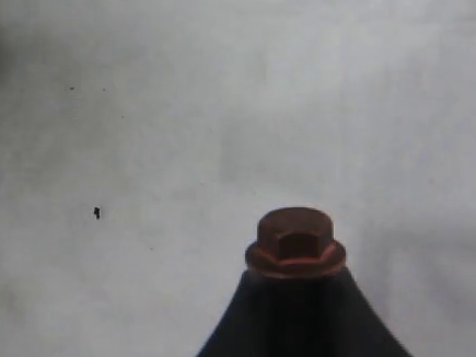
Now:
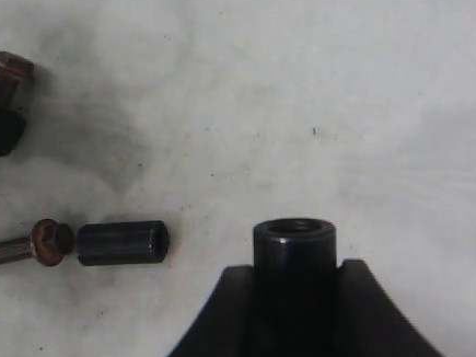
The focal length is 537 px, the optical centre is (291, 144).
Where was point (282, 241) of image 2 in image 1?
moved
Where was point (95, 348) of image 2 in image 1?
out of view
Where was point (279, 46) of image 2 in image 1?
out of view
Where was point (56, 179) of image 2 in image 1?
out of view
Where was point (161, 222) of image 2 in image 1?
out of view
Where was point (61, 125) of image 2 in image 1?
out of view
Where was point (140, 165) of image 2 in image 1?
out of view
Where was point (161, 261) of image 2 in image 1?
out of view
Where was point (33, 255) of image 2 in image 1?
out of view
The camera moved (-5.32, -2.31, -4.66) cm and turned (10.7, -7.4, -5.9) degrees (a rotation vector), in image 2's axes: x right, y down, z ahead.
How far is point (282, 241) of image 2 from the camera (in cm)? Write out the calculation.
Match in image 1: it moved, so can't triangulate
Depth ≈ 10.5 cm
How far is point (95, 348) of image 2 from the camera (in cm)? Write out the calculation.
Match in image 1: out of view, so can't triangulate
Depth ≈ 23.0 cm
